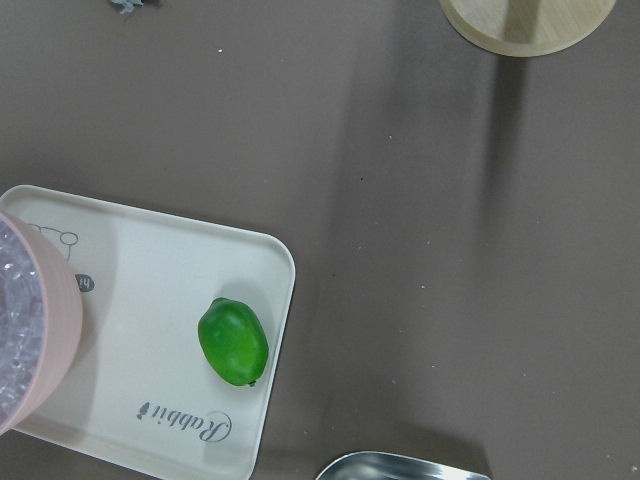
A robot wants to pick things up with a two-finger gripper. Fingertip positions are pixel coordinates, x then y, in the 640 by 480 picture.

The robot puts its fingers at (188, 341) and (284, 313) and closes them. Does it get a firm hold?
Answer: Yes

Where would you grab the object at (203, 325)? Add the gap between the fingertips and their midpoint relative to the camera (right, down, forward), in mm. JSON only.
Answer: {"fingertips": [[194, 328], [284, 353]], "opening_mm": 82, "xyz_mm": [-69, 85, 386]}

